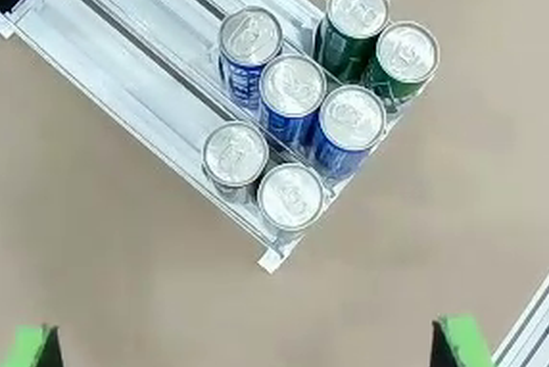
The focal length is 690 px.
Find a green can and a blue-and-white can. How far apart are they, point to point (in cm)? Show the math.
Green can: pixel (402, 70), depth ~ 53.4 cm
Blue-and-white can: pixel (294, 83), depth ~ 53.1 cm
Difference in the image plane ~ 8.6 cm
Depth difference = 53.4 - 53.1 = 0.3 cm
Straight-line distance = sqrt(difference in the image plane**2 + depth difference**2) = sqrt(8.6**2 + 0.3**2) = 8.6 cm
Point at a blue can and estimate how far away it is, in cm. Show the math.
Pixel: (252, 37)
Edge pixels: (221, 60), (271, 60)
Size in pixels = 271 - 221 = 50 px
Physical size ~ 4.0 cm
Distance = focal length * physical size / size in pixels = 690 * 4.0 / 50 = 55.2 cm
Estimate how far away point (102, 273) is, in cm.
63.6
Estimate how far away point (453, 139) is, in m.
0.668
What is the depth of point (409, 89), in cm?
54.7
